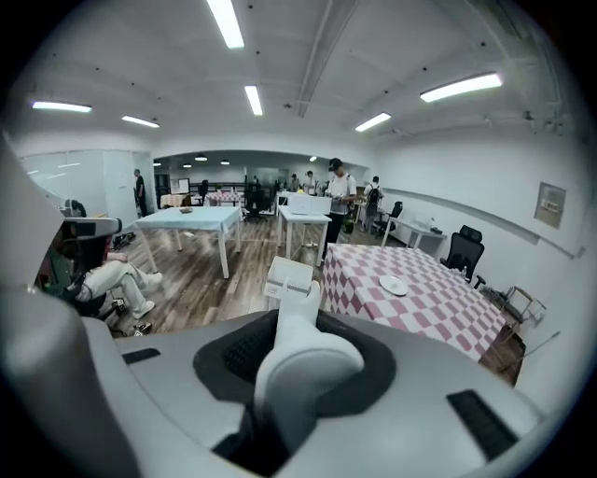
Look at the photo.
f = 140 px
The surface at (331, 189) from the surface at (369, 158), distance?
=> 3.41 m
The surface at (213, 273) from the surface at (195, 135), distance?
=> 4.18 m
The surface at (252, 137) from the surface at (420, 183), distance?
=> 4.56 m
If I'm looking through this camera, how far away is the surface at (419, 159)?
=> 2.49 m
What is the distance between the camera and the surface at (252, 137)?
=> 3.36 m
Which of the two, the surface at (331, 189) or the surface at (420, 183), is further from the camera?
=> The surface at (420, 183)
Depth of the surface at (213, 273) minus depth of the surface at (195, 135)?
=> -1.30 m
